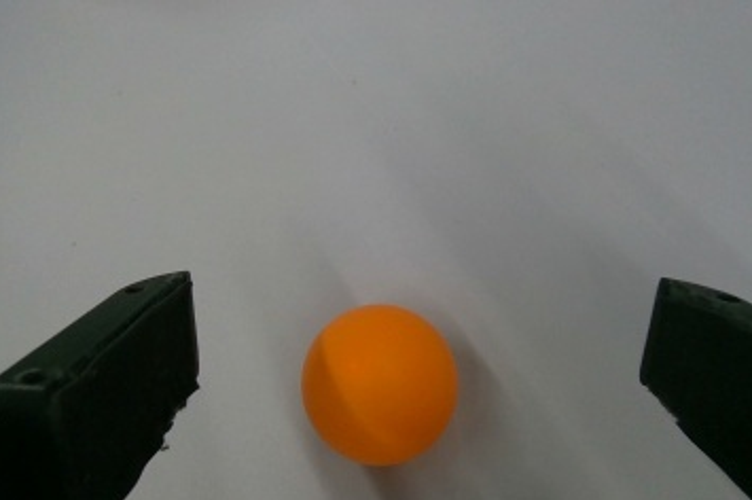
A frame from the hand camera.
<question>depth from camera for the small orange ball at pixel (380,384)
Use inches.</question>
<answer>Approx. 4.3 inches</answer>
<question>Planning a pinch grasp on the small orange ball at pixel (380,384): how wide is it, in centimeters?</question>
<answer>Approx. 3.9 centimeters</answer>
